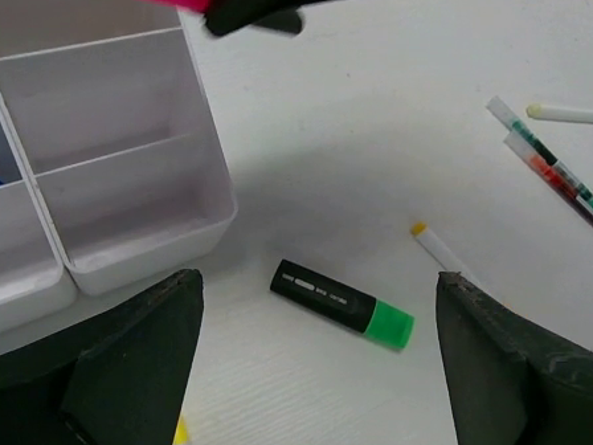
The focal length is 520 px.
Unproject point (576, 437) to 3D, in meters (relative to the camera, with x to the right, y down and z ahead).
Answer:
(0.033, 0.026, 0.059)

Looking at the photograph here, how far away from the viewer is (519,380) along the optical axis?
0.078 metres

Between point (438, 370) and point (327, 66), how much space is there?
26.0cm

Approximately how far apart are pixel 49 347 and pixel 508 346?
7.9cm

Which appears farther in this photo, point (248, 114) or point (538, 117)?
point (538, 117)

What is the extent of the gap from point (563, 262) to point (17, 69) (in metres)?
0.421

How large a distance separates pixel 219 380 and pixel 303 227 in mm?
122

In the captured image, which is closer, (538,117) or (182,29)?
(182,29)

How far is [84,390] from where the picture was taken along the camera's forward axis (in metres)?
0.084

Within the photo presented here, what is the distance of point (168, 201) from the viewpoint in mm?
363

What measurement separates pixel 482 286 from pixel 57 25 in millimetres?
345

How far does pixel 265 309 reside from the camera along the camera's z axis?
36.0cm

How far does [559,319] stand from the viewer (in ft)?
1.367

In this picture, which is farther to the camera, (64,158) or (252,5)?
(64,158)

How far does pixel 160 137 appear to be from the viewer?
14.85 inches

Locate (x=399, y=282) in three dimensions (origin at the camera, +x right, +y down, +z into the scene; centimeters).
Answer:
(7.8, 4.6, 39.1)

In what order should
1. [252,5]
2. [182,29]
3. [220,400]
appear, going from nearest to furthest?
[252,5] < [182,29] < [220,400]

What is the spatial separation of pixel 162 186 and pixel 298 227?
10.3 cm

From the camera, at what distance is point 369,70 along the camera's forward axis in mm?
447

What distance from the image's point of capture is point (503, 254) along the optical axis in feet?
1.386

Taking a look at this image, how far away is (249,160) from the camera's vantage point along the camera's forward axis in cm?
39.2

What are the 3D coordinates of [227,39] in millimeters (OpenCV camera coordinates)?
(-55, -147, 420)

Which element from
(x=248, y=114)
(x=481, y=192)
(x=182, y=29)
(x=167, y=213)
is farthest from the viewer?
(x=481, y=192)
